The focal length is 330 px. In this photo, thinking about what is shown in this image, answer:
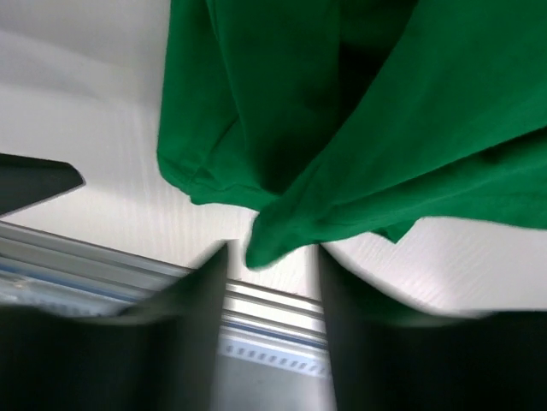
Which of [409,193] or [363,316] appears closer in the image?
[363,316]

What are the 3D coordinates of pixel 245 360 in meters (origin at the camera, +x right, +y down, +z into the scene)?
(-0.030, 0.156, 0.346)

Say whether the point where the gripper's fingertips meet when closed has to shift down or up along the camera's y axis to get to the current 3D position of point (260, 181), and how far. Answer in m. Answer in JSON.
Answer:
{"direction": "up", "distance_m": 0.031}

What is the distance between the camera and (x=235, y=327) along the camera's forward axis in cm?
30.3

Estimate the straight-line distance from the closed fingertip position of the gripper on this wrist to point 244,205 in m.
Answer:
0.051

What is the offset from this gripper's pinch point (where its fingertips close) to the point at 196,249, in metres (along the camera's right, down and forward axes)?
(-0.055, 0.011, 0.090)

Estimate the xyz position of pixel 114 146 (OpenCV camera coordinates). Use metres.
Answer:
(-0.090, -0.036, 0.187)

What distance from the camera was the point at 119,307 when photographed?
0.999 feet

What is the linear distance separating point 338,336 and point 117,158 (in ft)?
0.548

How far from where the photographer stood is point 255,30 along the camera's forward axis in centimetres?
11.7

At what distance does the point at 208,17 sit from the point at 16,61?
106 millimetres

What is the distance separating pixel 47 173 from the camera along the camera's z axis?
135 mm

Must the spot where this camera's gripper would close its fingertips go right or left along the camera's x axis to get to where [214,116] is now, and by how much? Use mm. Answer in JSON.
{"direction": "left", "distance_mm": 26}

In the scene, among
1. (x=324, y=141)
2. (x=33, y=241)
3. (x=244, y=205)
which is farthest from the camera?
(x=33, y=241)

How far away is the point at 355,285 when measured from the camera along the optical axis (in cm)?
9.3

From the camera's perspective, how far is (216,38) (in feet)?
0.395

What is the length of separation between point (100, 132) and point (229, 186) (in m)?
0.078

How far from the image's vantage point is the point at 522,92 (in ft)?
0.335

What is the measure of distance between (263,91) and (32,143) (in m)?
0.152

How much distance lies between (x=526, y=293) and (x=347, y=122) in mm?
201

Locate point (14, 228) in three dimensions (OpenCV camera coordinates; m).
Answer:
(-0.196, 0.014, 0.250)

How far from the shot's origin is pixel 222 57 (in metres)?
0.123

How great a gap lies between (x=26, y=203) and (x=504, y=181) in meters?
0.214

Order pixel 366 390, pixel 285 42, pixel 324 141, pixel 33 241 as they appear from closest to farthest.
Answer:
1. pixel 366 390
2. pixel 285 42
3. pixel 324 141
4. pixel 33 241

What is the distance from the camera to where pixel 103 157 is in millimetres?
193

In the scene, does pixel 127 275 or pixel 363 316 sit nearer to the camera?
pixel 363 316

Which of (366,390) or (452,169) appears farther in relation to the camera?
(452,169)
